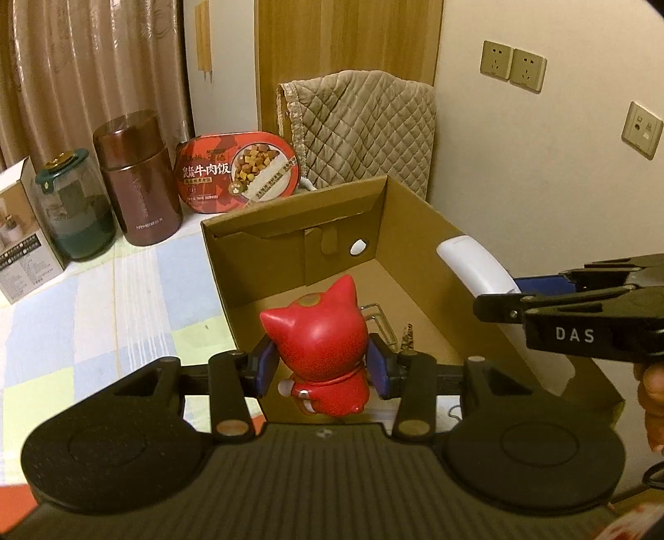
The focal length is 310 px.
(1) Given the red cat figurine at [319, 334] and the cardboard box at [270, 254], return the one farther from the camera. Reply in plain English.
Solution: The cardboard box.
(2) Set the gripper width for the red cat figurine at [319, 334]: how wide is it? Reply in plain English.
Solution: It's about 3.8 cm across.
